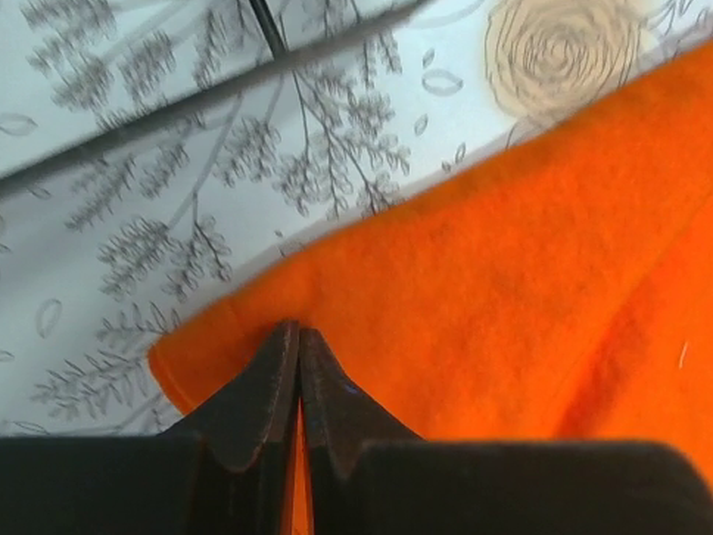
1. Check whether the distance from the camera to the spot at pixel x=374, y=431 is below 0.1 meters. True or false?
true
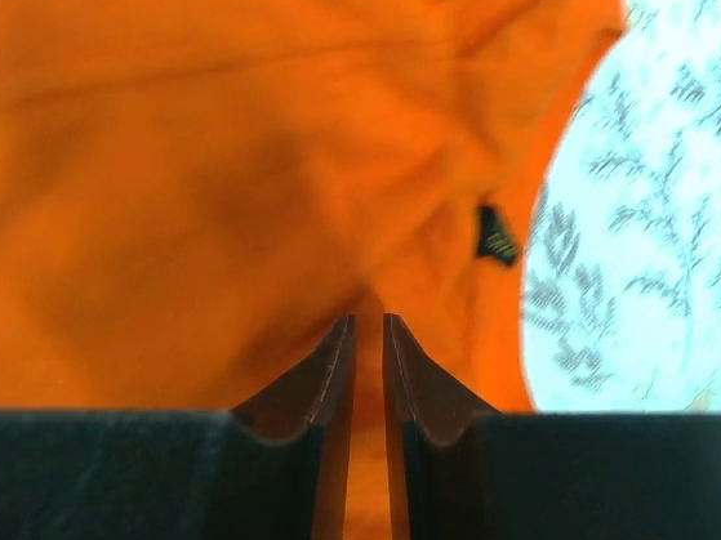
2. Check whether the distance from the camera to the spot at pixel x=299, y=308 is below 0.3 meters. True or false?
true
